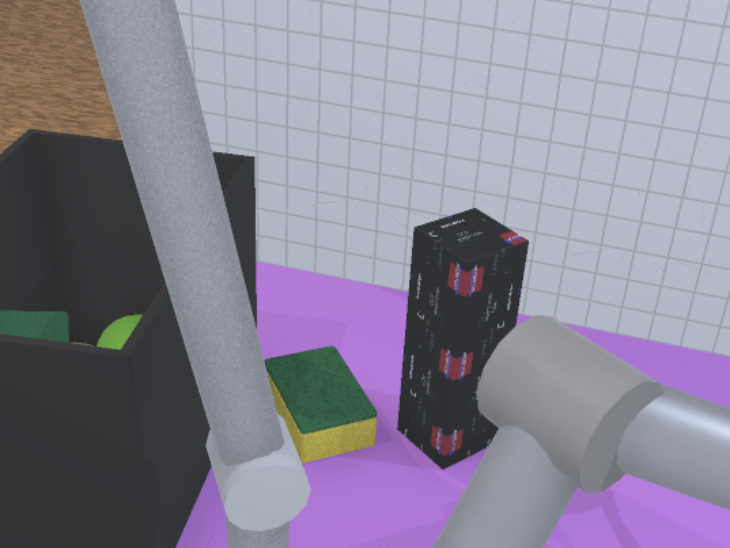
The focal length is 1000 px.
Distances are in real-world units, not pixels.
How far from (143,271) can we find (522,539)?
1.858 feet

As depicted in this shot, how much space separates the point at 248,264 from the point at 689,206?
497 mm

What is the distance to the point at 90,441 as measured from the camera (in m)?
0.664

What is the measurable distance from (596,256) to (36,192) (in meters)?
0.605

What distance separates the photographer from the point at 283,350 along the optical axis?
101.0cm

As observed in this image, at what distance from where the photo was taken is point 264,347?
3.321 ft

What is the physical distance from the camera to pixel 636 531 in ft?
2.671

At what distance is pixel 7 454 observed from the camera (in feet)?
2.238

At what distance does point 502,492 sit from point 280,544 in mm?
246

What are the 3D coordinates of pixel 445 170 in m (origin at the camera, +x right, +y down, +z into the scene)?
(0.092, -0.118, 1.148)

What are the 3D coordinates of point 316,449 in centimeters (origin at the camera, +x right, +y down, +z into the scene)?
(-4.2, 15.1, 86.4)

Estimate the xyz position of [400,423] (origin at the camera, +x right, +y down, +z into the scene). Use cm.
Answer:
(3.2, 13.5, 90.4)

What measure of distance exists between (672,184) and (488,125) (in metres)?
0.210

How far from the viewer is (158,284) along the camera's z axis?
95.4cm

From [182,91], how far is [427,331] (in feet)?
1.269

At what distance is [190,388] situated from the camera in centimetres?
76.9

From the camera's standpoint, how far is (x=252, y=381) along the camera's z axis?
0.594 m

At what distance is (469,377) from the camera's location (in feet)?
2.718
